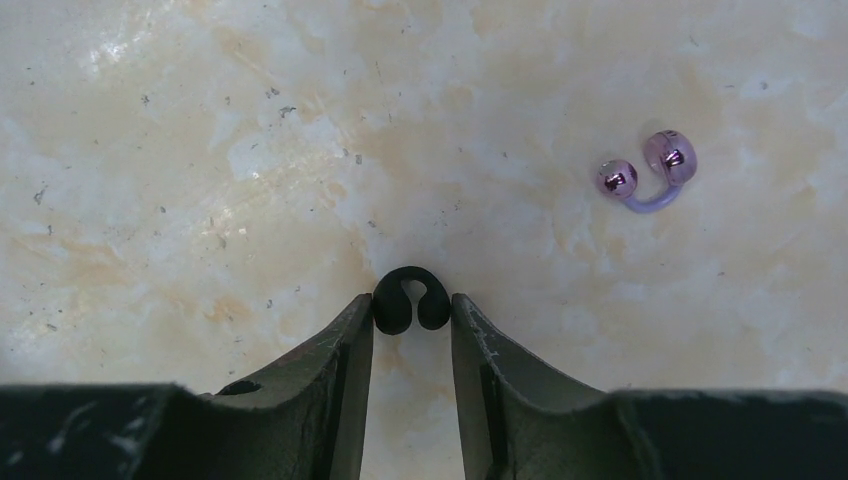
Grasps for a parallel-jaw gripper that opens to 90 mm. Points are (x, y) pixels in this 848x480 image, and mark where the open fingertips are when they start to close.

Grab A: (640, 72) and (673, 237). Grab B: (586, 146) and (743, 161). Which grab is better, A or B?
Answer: A

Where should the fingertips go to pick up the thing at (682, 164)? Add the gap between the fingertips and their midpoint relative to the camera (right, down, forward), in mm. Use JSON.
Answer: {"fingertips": [[615, 174], [703, 140]], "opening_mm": 32, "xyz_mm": [80, -29, 145]}

